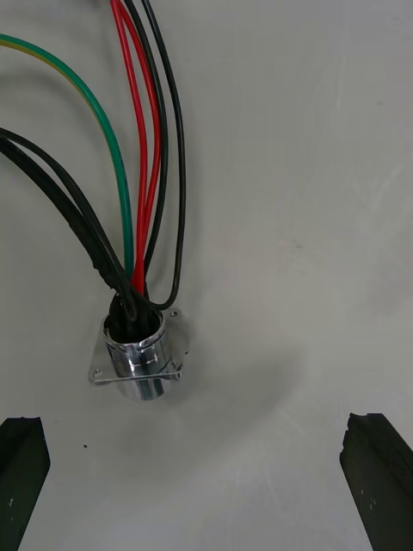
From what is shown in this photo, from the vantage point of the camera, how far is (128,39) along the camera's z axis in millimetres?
115

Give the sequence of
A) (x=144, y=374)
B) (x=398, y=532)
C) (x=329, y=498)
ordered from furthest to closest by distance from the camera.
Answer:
(x=329, y=498) → (x=144, y=374) → (x=398, y=532)

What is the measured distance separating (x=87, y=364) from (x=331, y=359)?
4.04 inches

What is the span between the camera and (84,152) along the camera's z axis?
0.420 feet

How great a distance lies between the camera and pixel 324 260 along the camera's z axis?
0.124 metres

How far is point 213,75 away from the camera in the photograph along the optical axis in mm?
116

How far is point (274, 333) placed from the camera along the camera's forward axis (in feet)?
0.435

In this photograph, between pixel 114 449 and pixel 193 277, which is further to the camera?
pixel 114 449

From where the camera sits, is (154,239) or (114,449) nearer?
(154,239)

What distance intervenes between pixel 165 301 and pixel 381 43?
0.115 m

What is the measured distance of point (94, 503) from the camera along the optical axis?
0.165 m

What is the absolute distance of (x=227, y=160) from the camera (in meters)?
0.121

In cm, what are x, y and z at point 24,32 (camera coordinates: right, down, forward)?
(-6.5, -8.8, 12.2)

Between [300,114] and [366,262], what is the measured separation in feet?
0.187

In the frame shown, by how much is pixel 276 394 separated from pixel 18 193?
0.133m

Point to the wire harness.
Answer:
[129, 249]

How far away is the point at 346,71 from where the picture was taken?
0.110m

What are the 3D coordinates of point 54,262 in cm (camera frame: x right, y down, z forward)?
(-6.2, -0.5, 13.9)
